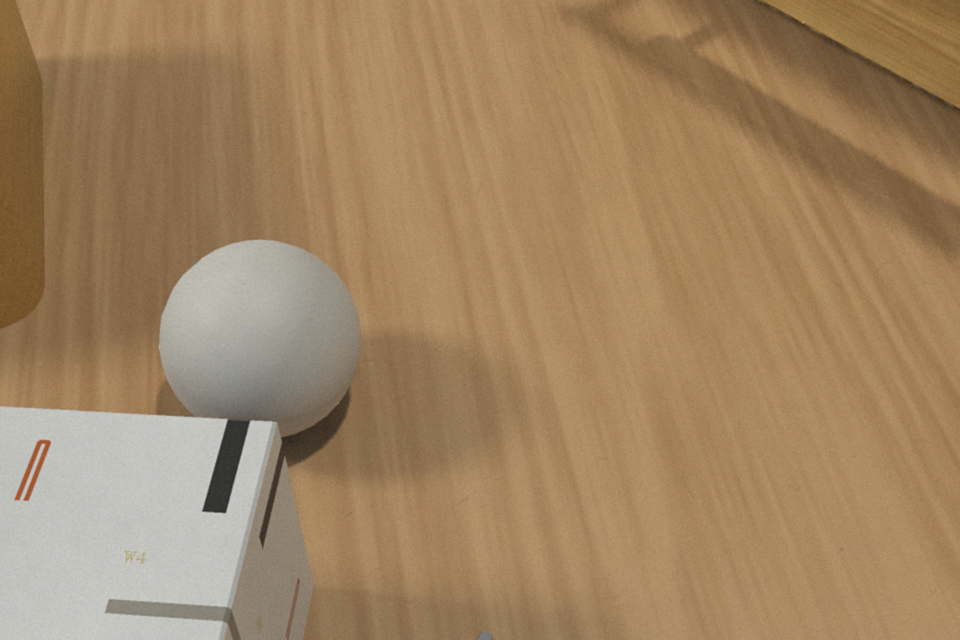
Operator: How far would I have to move to get from the ball at pixel (260, 336) to the spot at (589, 326) in a straight line?
[a] 0.07 m
[b] 0.11 m
Robot: b
Operator: Checking: how far is the ball at pixel (260, 336) from my camera right now?
[a] 0.32 m
[b] 0.58 m
Robot: a
Operator: dist the spot at (146, 624) to the spot at (865, 43)?
[a] 0.32 m
[b] 0.74 m
[c] 0.21 m
[d] 0.49 m
Robot: a
Operator: Distance from camera: which is greater, the spot at (278, 54) or the spot at (359, 484)?
[a] the spot at (278, 54)
[b] the spot at (359, 484)
Robot: a
Operator: How far apart, point to point, are the spot at (27, 30) and the spot at (359, 484)?
[a] 0.39 m
[b] 0.25 m
Robot: b
